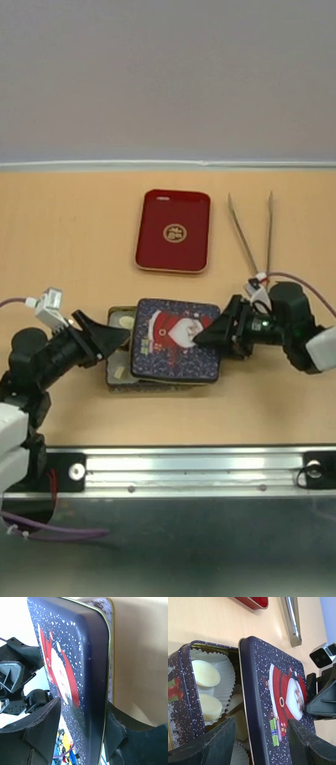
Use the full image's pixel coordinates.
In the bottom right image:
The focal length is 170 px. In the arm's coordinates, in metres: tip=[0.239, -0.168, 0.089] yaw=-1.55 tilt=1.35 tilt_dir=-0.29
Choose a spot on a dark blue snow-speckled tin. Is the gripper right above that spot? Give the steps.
Dark blue snow-speckled tin: pixel (174, 701)
Spot straight below the gripper: (204, 730)
Offset right in the picture ≈ -0.050 m
Offset up in the picture ≈ 0.018 m
Picture right, in the arm's axes = (cos(yaw), sin(yaw)) = (cos(-1.55), sin(-1.55)) = (0.021, -1.000)
Picture up, in the arm's axes = (-sin(yaw), cos(yaw)) = (1.000, 0.021)
Move = offset right · picture right + offset up · picture up = -0.050 · (0.021, -1.000) + 0.018 · (1.000, 0.021) = (0.017, 0.050) m
Goal = tip + move = (0.239, -0.168) + (0.017, 0.050) = (0.256, -0.118) m
Distance to move = √(0.017² + 0.050²) = 0.053 m
Lined up (within 0.02 m)? 0.053 ≥ 0.02, so no
